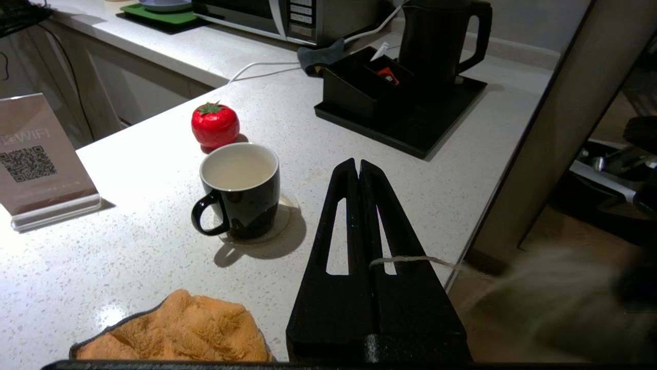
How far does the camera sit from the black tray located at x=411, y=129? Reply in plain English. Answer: 64 cm from the camera.
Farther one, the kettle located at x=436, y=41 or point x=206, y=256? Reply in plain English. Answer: It would be the kettle located at x=436, y=41.
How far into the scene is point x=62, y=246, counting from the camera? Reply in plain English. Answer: About 42 cm.
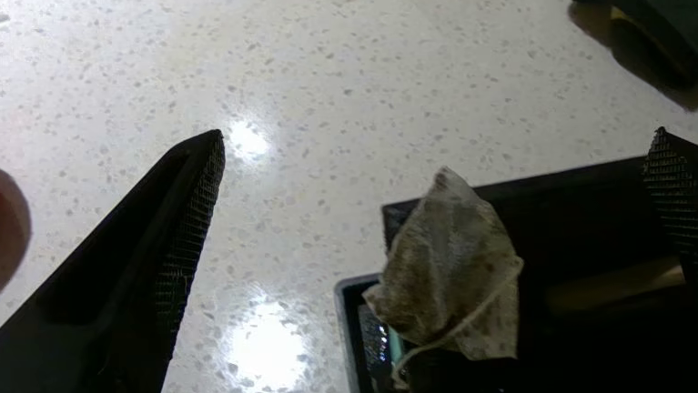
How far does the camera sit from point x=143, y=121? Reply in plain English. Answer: 30 cm from the camera.
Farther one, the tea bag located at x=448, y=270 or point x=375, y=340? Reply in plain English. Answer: It would be point x=375, y=340.
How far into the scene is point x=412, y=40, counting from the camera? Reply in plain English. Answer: About 30 cm.
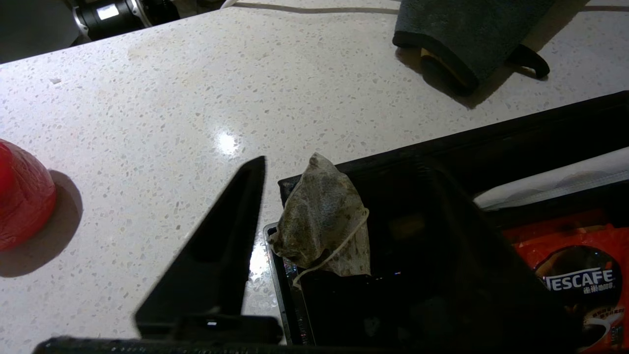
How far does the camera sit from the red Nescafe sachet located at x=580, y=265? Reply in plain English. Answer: 15 cm from the camera.
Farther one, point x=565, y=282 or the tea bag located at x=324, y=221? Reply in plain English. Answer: It would be point x=565, y=282.
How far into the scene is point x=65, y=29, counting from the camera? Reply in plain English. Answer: About 130 cm.
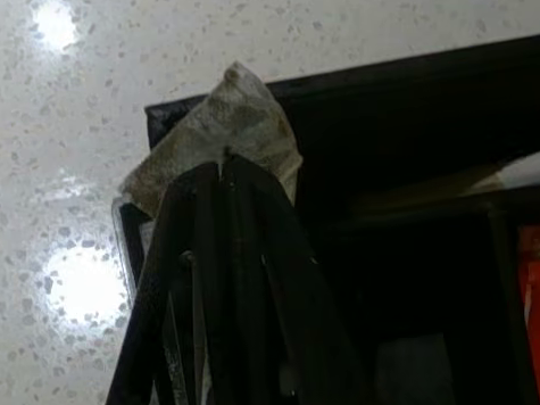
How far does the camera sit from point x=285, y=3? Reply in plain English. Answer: 31 cm from the camera.
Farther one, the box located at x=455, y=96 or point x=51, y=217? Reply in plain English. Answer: It would be point x=51, y=217.
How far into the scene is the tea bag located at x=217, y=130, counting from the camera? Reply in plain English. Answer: About 18 cm.
